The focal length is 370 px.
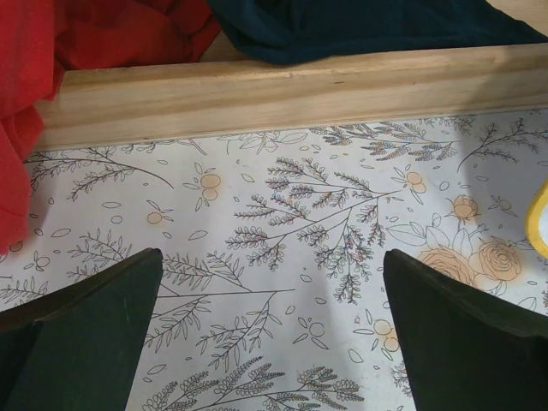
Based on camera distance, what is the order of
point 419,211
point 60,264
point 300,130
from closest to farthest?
point 60,264
point 419,211
point 300,130

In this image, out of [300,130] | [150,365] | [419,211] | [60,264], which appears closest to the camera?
[150,365]

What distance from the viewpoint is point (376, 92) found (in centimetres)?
24.6

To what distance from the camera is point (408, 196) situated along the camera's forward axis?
0.24m

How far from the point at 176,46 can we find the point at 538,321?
243mm

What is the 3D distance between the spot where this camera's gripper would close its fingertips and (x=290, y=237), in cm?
7.4

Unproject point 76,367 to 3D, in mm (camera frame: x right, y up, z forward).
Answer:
(-47, -39, 87)

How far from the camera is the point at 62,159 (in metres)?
0.24

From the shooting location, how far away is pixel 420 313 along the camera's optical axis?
11.1cm

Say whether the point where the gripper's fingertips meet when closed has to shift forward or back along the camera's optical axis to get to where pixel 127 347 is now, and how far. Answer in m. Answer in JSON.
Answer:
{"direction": "back", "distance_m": 0.034}

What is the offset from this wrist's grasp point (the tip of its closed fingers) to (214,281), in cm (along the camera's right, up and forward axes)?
(-3.3, -2.2, 5.7)

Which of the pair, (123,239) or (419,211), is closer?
(123,239)

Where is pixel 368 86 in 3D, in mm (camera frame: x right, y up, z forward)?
(62, 78, 239)

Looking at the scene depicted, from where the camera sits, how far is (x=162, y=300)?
199 mm

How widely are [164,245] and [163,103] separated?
0.09 meters

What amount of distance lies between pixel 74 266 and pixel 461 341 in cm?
19.6

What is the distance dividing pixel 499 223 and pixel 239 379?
190 millimetres

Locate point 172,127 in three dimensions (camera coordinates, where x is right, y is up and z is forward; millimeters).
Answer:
(-67, 51, 243)

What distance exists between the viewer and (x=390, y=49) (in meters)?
0.24

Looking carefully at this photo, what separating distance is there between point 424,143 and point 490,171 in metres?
0.05

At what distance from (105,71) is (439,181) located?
8.73 inches

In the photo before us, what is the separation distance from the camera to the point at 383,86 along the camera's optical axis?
24.2cm

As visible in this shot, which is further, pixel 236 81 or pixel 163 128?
pixel 163 128

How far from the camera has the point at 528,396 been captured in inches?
2.50

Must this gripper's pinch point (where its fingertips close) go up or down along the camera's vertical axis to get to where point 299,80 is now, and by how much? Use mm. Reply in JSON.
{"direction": "up", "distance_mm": 97}

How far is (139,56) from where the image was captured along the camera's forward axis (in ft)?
0.77
